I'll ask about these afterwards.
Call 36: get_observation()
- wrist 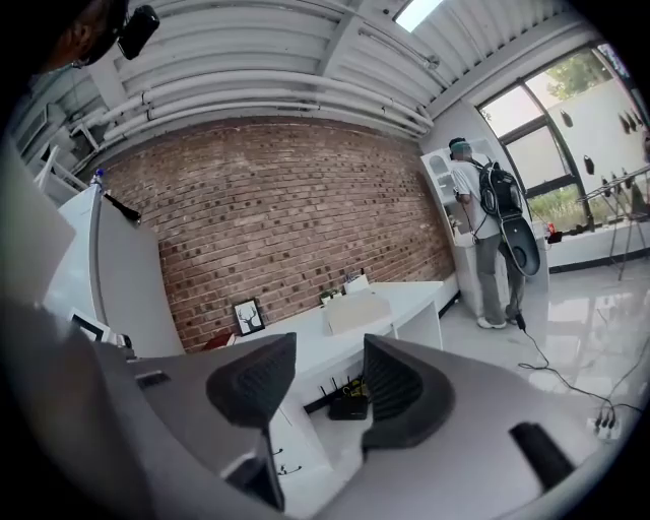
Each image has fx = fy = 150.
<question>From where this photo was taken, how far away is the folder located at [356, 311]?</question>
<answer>By my estimate, the folder located at [356, 311] is 0.6 m from the camera.</answer>
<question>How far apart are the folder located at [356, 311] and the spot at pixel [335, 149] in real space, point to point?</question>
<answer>distance from the folder located at [356, 311] to the spot at pixel [335, 149] is roughly 1.5 m</answer>
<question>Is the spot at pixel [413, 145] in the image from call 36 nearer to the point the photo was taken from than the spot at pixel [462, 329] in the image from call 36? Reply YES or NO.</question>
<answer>NO</answer>
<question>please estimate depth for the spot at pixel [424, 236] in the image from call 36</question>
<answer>Along the camera's viewing axis, the spot at pixel [424, 236] in the image from call 36 is 1.7 m out.</answer>
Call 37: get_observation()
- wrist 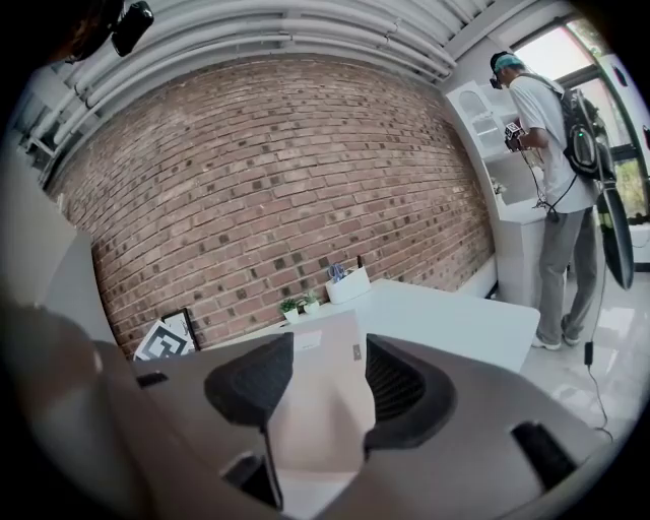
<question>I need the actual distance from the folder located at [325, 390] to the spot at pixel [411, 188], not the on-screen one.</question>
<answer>Going straight from the folder located at [325, 390] to the spot at pixel [411, 188] covers 1.0 m.</answer>
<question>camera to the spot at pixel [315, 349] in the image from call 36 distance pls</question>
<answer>From where the picture was taken, the spot at pixel [315, 349] in the image from call 36 is about 0.5 m away.</answer>
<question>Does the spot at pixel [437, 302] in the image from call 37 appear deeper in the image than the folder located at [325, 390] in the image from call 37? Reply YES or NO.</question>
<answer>YES</answer>
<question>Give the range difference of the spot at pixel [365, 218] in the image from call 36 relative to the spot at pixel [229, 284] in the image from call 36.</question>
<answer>The camera's distance to the spot at pixel [365, 218] in the image from call 36 is greater than its distance to the spot at pixel [229, 284] in the image from call 36 by 0.5 m.</answer>
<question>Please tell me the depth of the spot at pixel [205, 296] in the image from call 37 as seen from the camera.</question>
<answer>The z-distance from the camera to the spot at pixel [205, 296] in the image from call 37 is 0.5 m.</answer>
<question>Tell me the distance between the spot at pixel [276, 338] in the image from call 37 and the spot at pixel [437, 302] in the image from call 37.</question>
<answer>The estimated distance from the spot at pixel [437, 302] in the image from call 37 to the spot at pixel [276, 338] in the image from call 37 is 0.4 m.</answer>
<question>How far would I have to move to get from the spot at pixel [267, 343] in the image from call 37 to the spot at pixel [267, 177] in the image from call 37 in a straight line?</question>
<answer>A straight line from the spot at pixel [267, 343] in the image from call 37 to the spot at pixel [267, 177] in the image from call 37 would be 0.7 m long.</answer>
